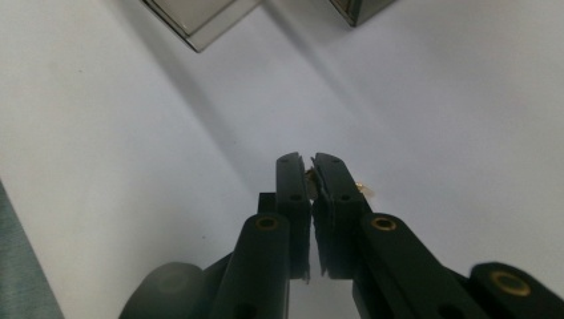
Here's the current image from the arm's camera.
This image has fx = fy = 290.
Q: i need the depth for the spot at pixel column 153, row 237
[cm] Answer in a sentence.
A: It's roughly 16.3 centimeters from the lens.
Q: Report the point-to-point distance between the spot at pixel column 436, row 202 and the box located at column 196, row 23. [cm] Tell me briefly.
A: Around 16.8 centimeters, point to point.
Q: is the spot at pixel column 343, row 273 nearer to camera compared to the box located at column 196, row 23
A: Yes
